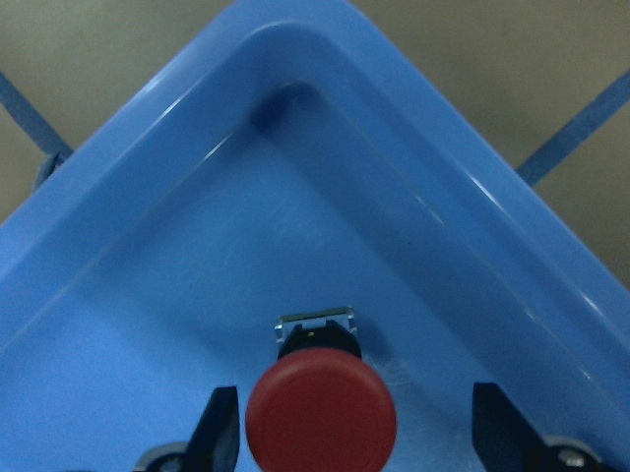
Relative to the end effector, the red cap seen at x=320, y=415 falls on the left.
